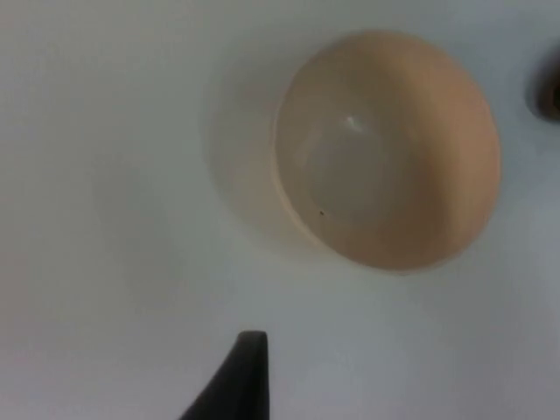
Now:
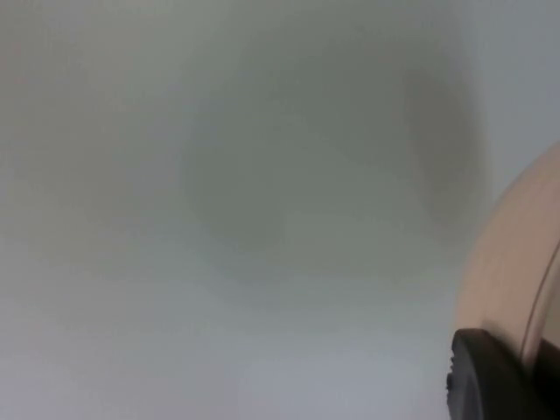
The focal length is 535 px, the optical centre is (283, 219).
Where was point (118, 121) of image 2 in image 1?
[124, 114]
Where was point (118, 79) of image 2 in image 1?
[121, 88]
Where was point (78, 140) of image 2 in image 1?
[100, 129]
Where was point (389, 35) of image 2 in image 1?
[292, 39]
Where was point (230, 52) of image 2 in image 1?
[190, 63]
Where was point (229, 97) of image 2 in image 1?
[194, 90]
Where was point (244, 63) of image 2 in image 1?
[200, 68]
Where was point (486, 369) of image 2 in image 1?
on the gripper
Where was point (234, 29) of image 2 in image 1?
[190, 48]
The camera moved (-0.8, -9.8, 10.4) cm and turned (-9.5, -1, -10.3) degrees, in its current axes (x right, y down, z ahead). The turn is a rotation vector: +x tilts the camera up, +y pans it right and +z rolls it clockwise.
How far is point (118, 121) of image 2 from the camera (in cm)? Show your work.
Match in image 1: (124, 114)
Lens distortion: small
Without the rotation = (124, 114) rotated by (9.5, 1, 10.3) degrees = (157, -9)
Parallax in y = -9 - 121 = -130 px
Pixels from centre = -9 - 219 = -228 px
Depth = (focal length · move down - pixels from centre · move ahead) / parallax = (535 · (-9.8) - (-228) · 10.4) / (-130) = (-5243 - (-2371.2)) / (-130) = -2871.8 / (-130) = 22.1 cm
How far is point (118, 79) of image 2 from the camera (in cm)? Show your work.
Match in image 1: (121, 88)
Lens distortion: small
Without the rotation = (121, 88) rotated by (9.5, 1, 10.3) degrees = (157, -38)
Parallax in y = -38 - 79 = -117 px
Pixels from centre = -38 - 219 = -257 px
Depth = (focal length · move down - pixels from centre · move ahead) / parallax = (535 · (-9.8) - (-257) · 10.4) / (-117) = (-5243 - (-2672.8)) / (-117) = -2570.2 / (-117) = 22.0 cm
